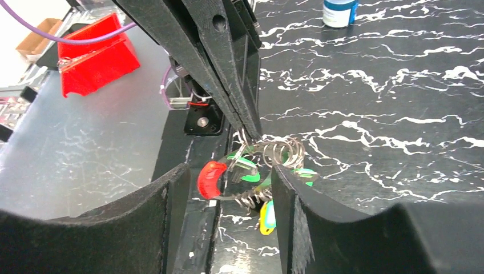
### Which side of the fingers is the point at (266, 217) on, and how far over (inches)?
right 1.5 inches

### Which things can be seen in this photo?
There is a red bin, a purple cable, a blue and white container, a bunch of colourful items with metal rings, a black marbled surface and dark gripper parts.

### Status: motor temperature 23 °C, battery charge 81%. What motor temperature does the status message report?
The reported motor temperature is 23 °C.

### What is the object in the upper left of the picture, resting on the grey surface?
A red plastic bin

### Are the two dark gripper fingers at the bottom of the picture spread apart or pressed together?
The two fingers are spread apart, with a gap between them.

